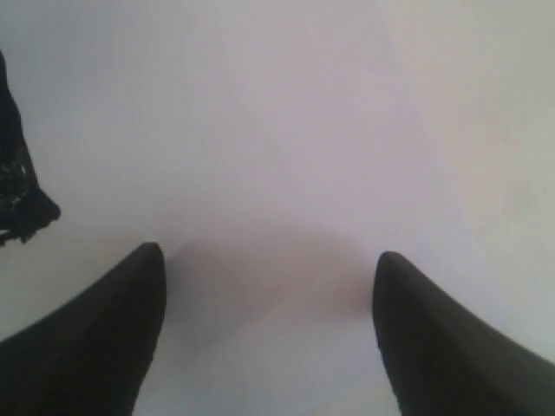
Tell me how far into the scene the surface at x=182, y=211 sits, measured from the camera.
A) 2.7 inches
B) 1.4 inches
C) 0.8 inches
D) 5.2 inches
D) 5.2 inches
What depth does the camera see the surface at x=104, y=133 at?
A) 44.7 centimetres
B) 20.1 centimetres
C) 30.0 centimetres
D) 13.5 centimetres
D) 13.5 centimetres
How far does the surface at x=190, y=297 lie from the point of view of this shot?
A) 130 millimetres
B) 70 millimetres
A) 130 millimetres
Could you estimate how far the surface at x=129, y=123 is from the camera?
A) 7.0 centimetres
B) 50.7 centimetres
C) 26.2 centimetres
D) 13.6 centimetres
D) 13.6 centimetres
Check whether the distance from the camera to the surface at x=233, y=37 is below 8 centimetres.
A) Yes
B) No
B) No
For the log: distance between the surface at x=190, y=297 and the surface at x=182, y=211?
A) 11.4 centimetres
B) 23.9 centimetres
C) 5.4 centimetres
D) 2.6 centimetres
D) 2.6 centimetres
